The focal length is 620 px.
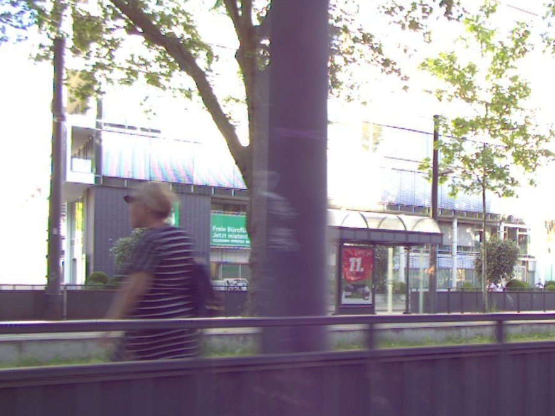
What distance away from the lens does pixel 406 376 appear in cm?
820

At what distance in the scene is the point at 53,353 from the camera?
424 inches

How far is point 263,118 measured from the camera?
2.50 meters

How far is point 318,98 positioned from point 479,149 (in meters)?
18.2

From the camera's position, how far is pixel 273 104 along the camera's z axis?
2.50 m

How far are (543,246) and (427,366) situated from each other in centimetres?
5421

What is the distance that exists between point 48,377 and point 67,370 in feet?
0.78

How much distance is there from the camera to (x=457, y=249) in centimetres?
5218

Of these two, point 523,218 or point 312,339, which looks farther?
point 523,218

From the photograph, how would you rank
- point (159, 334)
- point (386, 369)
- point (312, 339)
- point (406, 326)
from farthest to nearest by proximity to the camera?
point (406, 326) → point (386, 369) → point (159, 334) → point (312, 339)

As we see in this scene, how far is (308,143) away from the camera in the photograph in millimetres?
2521

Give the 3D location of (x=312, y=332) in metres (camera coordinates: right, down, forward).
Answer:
(0.14, 0.48, 2.44)

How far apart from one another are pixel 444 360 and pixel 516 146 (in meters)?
12.7

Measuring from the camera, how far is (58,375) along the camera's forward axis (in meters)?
8.35

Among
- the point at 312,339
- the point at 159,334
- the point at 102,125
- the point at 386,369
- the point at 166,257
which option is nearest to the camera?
the point at 312,339

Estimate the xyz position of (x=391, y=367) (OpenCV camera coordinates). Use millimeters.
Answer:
(1676, 2250, 8813)

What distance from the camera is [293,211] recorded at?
249 cm

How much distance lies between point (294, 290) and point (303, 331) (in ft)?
0.53

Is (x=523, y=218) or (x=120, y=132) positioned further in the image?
(x=523, y=218)

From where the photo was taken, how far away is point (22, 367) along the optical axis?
351 inches

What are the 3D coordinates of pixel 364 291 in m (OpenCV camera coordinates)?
(2.83, 2.56, 19.61)

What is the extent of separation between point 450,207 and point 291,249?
4999 centimetres

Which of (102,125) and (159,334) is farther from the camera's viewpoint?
(102,125)
